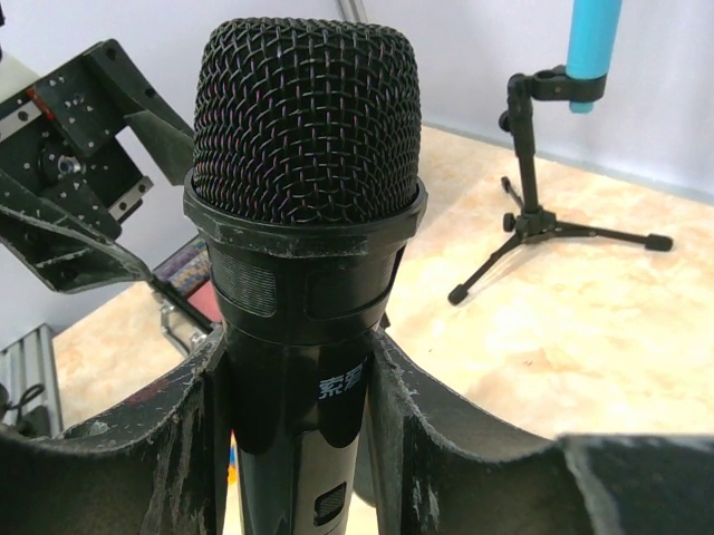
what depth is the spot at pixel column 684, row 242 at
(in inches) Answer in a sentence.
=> The camera sees the spot at pixel column 684, row 242 at a depth of 19.5 in.
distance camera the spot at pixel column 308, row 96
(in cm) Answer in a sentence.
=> The spot at pixel column 308, row 96 appears at a camera distance of 7.7 cm.
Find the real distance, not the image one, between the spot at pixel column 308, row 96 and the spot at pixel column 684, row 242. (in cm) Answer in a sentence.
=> Measured in 3D, the distance from the spot at pixel column 308, row 96 to the spot at pixel column 684, row 242 is 52.9 cm.
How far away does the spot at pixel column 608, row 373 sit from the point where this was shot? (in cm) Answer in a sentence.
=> Along the camera's viewing axis, the spot at pixel column 608, row 373 is 42.0 cm out.
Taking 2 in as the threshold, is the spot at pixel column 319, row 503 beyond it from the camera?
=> Yes
